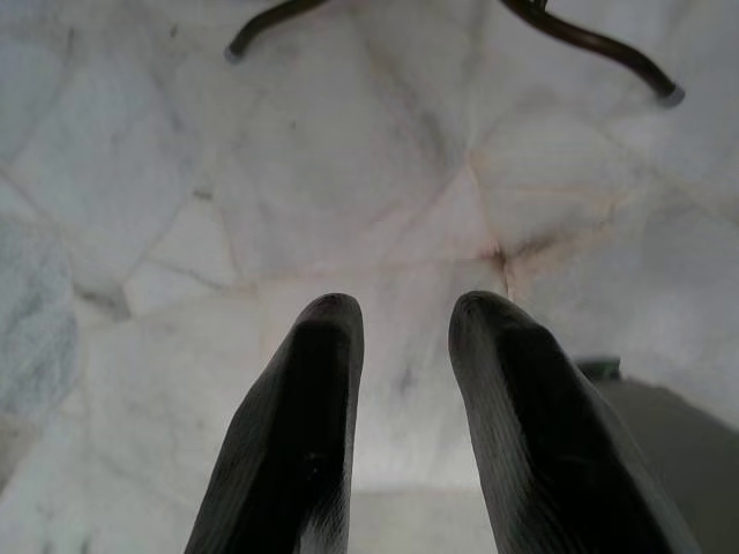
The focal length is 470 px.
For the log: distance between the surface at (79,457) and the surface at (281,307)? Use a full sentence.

A straight line from the surface at (79,457) to the surface at (281,307) would be 463 millimeters long.

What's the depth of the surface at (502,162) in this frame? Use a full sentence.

The distance between the lens and the surface at (502,162) is 662 millimeters.

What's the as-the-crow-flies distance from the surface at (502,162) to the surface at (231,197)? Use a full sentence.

distance from the surface at (502,162) to the surface at (231,197) is roughly 434 millimeters

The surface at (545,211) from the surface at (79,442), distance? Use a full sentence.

The actual distance between the surface at (545,211) and the surface at (79,442) is close to 859 millimeters.

